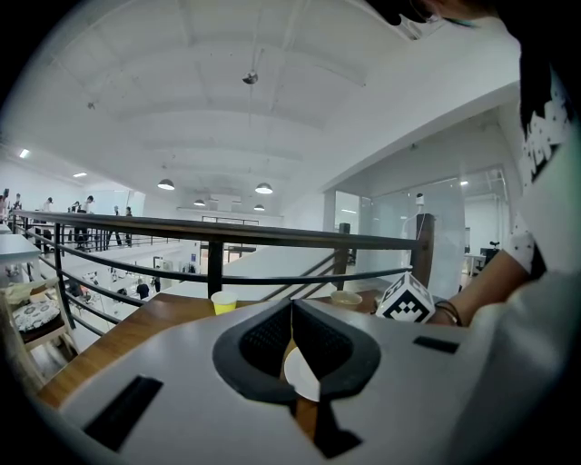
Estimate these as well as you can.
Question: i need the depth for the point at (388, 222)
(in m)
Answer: approximately 3.248 metres

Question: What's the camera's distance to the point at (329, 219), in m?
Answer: approximately 3.385 metres

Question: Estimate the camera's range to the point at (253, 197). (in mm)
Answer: approximately 5285 millimetres

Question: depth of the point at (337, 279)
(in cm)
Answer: approximately 68.5 centimetres

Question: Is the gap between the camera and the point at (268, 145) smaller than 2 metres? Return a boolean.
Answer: false

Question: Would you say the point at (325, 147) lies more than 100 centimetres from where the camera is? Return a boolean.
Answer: true

